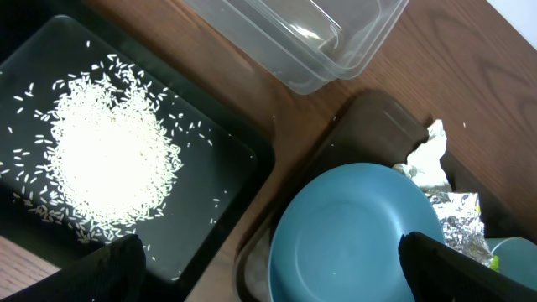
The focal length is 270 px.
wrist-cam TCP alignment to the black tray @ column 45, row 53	213 mm left, 44 mm up
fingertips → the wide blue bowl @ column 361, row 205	254 mm
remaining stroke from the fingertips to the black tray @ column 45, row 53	199 mm
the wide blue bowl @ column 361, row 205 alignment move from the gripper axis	108 mm right, 128 mm down
